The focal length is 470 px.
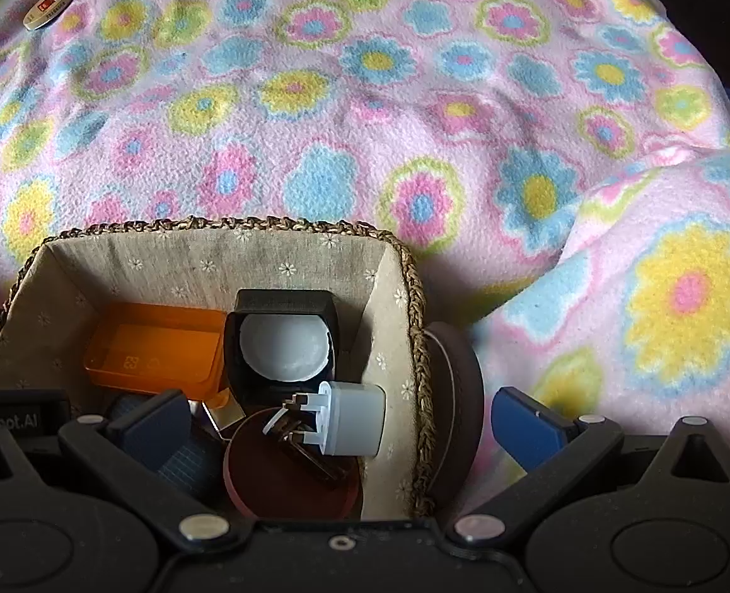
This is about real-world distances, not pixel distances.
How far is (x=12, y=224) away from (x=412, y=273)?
27.7 cm

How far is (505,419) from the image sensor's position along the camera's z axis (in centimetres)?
12.1

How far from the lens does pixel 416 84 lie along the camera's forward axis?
31.7 centimetres

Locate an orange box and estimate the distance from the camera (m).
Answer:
[156,346], 0.266 m

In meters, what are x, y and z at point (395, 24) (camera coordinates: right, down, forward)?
(0.029, -0.238, 0.365)

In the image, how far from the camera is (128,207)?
26.7 cm

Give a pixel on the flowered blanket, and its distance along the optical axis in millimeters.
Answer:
(333, 69), 327 millimeters

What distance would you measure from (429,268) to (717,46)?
965mm

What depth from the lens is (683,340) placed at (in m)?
0.118

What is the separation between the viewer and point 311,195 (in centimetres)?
26.9

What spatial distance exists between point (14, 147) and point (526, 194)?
380 mm

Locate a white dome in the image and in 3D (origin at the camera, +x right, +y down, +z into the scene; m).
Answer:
(285, 343), at (-0.046, 0.028, 0.272)

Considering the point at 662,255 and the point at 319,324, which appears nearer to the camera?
the point at 662,255

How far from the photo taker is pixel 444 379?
19.0cm

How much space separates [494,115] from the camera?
28.2 centimetres

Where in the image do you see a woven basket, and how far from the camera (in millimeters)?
[232, 225], 242 millimeters

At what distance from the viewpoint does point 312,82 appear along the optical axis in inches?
12.12

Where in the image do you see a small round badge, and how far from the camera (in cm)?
(49,7), 35.4 cm

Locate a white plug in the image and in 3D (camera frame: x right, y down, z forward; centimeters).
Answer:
[352, 419], at (-0.6, 6.0, 22.5)

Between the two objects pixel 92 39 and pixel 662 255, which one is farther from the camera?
pixel 92 39

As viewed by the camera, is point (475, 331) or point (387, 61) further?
point (387, 61)

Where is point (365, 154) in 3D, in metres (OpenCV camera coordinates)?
(0.001, -0.085, 0.275)

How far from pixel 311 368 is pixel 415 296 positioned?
91 millimetres
